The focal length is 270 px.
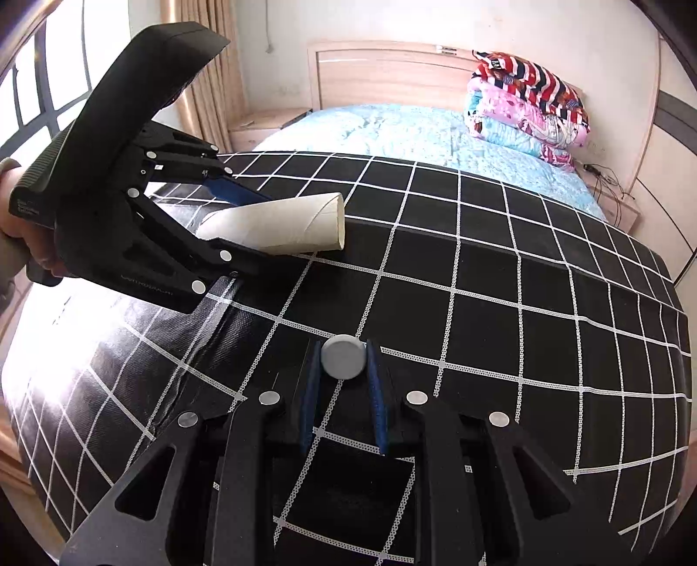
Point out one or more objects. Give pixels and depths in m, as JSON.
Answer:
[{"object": "wooden headboard", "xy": [392, 70], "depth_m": 1.068}, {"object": "small white bottle cap", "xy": [343, 357], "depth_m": 0.109}, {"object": "nightstand", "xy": [265, 126], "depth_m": 1.204}]

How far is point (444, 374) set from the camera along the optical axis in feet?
0.36

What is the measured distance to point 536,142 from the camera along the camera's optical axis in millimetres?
796

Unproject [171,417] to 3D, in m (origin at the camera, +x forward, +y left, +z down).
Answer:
(0.100, 0.087, 0.065)

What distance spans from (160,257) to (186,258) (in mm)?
14

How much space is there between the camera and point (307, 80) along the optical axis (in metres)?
1.24

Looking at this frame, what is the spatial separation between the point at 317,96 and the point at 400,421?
1703 mm

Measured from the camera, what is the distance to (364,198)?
193 mm

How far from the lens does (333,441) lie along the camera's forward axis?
0.10m

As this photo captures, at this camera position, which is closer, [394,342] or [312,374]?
[312,374]

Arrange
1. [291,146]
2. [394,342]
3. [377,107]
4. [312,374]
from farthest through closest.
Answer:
[377,107], [291,146], [394,342], [312,374]

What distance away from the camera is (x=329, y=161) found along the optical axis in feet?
0.78

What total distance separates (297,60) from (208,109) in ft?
1.97

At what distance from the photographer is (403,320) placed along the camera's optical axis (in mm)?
128

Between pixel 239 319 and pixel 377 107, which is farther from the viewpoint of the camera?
pixel 377 107

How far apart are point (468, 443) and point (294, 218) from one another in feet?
0.41

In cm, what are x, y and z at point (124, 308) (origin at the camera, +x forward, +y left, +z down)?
(14.4, 16.1, 1.6)

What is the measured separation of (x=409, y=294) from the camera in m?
0.14
